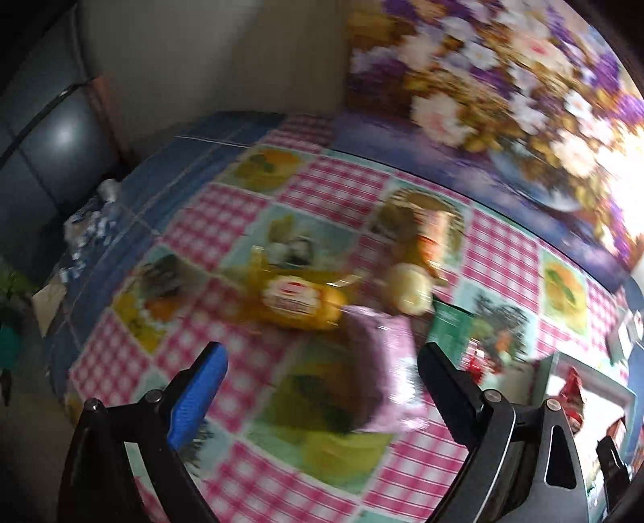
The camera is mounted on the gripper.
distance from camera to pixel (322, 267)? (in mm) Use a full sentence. From where the picture was taken, pixel (322, 267) is about 254 mm away.
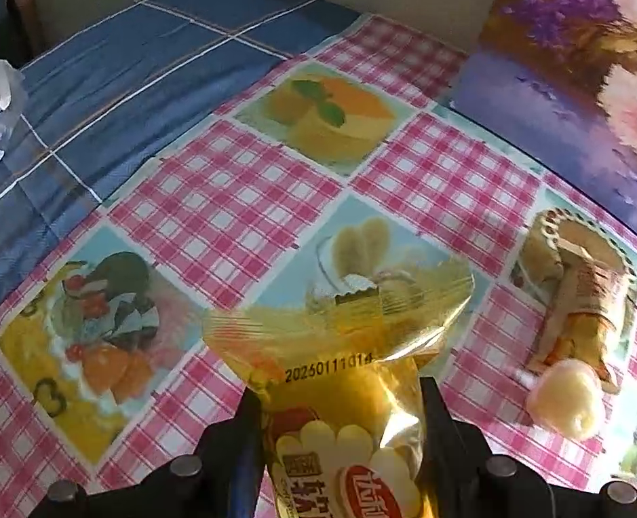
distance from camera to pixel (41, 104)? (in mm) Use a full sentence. From where the picture was taken, pixel (41, 104) is about 331 mm away.
